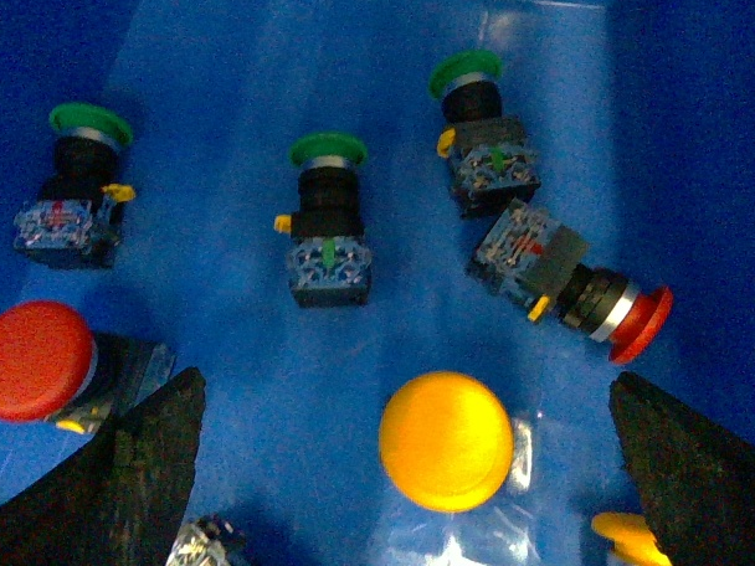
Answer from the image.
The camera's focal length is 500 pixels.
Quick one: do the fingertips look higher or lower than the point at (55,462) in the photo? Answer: Higher
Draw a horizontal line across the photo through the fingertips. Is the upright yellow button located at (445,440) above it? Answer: No
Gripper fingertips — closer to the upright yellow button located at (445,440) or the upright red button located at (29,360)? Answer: The upright yellow button
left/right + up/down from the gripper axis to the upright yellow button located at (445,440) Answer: 1.6 cm right; 4.3 cm down
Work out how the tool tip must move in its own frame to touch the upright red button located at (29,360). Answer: 11.4 cm left; 3.2 cm down; 4.5 cm forward
